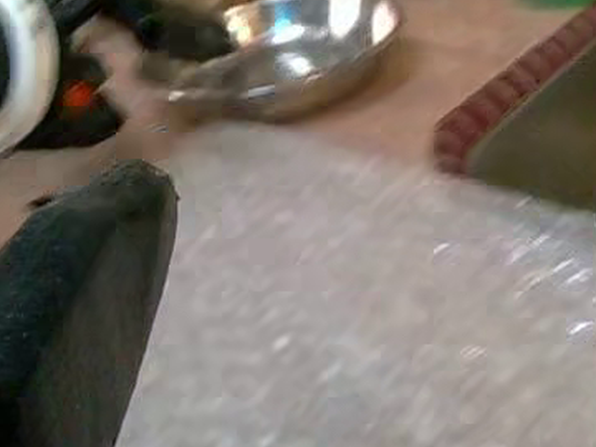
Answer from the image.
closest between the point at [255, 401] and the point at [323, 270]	The point at [255, 401]
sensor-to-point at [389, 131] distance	32.6 centimeters
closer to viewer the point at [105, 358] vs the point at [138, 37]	The point at [105, 358]
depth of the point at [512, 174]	35.2 centimeters
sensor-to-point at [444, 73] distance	37.0 centimeters
